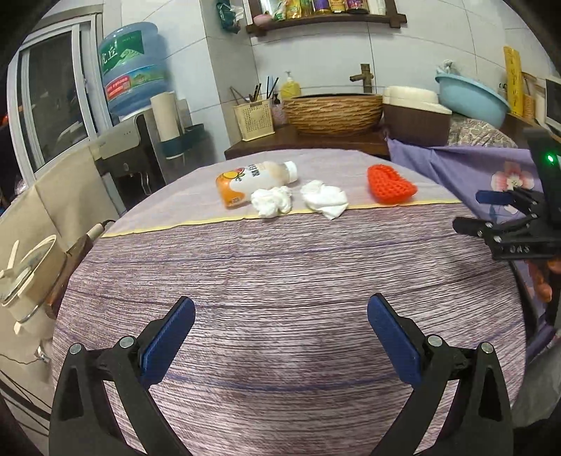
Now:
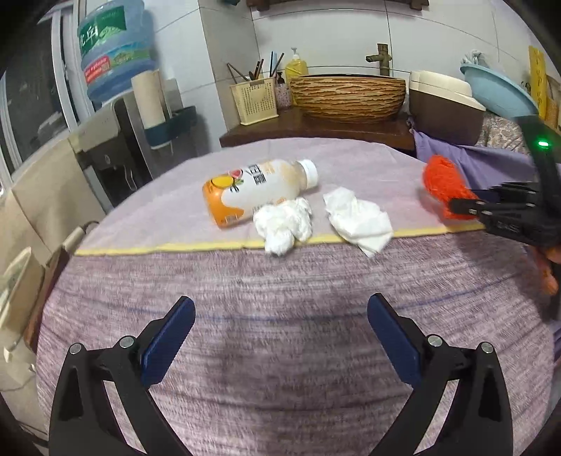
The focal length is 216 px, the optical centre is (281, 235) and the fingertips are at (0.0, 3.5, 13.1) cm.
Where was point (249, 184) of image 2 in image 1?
[248, 176]
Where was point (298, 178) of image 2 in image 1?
[283, 173]
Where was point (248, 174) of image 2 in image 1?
[248, 170]
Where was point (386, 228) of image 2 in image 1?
[343, 200]
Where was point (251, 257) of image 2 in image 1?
[249, 223]
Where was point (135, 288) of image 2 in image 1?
[162, 248]
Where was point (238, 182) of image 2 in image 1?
[241, 175]
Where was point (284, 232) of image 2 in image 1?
[271, 203]
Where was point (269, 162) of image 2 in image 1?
[262, 163]
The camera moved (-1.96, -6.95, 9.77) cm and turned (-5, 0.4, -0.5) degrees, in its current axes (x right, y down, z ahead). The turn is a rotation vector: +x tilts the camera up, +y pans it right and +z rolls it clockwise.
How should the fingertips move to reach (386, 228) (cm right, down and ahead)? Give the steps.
Match in image 1: (343, 200)
Lens distortion: small
Corrected for the turn = (343, 200) rotated by (5, -0.4, 0.5) degrees = (343, 181)
Parallax in y = 181 - 228 = -47 px
Pixels from centre = 181 - 235 = -54 px
Depth = (focal length × move down - pixels from centre × move ahead) / parallax = (216 × (-6.95) - (-54) × 9.77) / (-47) = (-1501.2 - (-527.58)) / (-47) = -973.62 / (-47) = 20.7 cm
Right of the camera ≈ 11.0 cm
Down from the camera ≈ -0.7 cm
From the fingertips = (right, down, depth) - fingertips = (11.0, -0.7, 20.7) - (0.0, 3.5, 13.1) = (11.0, -4.2, 7.6) cm
Would closing now pinch that exact spot? no
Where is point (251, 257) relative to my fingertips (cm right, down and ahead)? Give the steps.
Match in image 1: (249, 223)
Lens distortion: small
Corrected for the turn = (249, 223) rotated by (5, -0.4, 0.5) degrees = (247, 204)
Parallax in y = 204 - 257 = -53 px
Pixels from centre = 204 - 235 = -31 px
Depth = (focal length × move down - pixels from centre × move ahead) / parallax = (216 × (-6.95) - (-31) × 9.77) / (-53) = (-1501.2 - (-302.87)) / (-53) = -1198.33 / (-53) = 22.6 cm
Right of the camera = (x - centre x) × depth / focal length = (251 - 281) × 22.6 / 216 = -3.1 cm
Down from the camera = (y - centre y) × depth / focal length = (257 - 235) × 22.6 / 216 = 2.3 cm
From the fingertips = (right, down, depth) - fingertips = (-3.1, 2.3, 22.6) - (0.0, 3.5, 13.1) = (-3.1, -1.2, 9.5) cm
Would closing now pinch that exact spot? no
